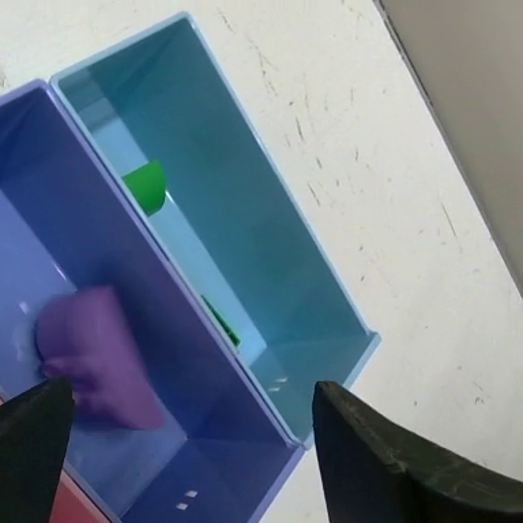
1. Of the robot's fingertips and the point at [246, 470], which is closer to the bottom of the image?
The point at [246, 470].
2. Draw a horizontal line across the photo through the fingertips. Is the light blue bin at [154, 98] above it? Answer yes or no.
Yes.
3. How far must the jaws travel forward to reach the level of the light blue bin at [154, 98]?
155mm.
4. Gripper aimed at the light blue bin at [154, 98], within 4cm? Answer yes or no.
Yes.
